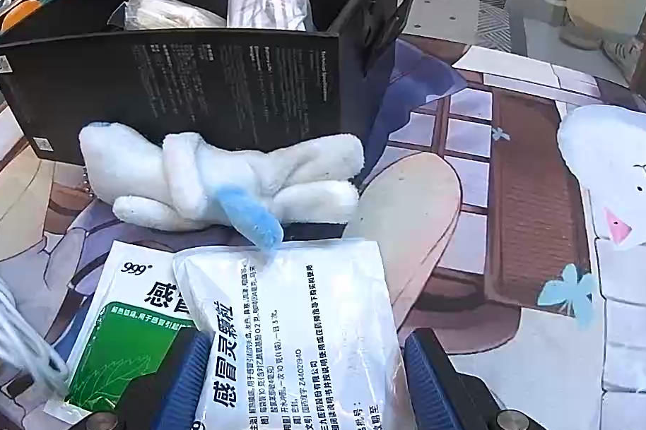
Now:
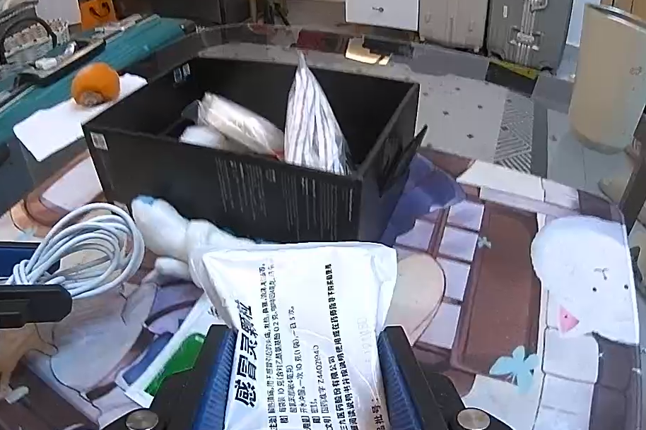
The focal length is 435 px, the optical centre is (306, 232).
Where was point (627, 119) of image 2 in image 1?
[634, 4]
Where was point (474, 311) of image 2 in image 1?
[504, 221]
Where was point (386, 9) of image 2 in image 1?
out of view
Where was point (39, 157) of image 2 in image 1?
out of view
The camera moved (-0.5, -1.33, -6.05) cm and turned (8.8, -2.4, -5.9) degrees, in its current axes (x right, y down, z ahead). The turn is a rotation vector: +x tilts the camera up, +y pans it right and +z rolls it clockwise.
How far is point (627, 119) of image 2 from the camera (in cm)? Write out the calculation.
Match in image 1: (634, 4)
Lens distortion: too large to triangulate
Depth by eye: about 30.0 cm
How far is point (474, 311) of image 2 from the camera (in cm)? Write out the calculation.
Match in image 1: (504, 221)
Lens distortion: too large to triangulate
Depth by eye: about 21.2 cm
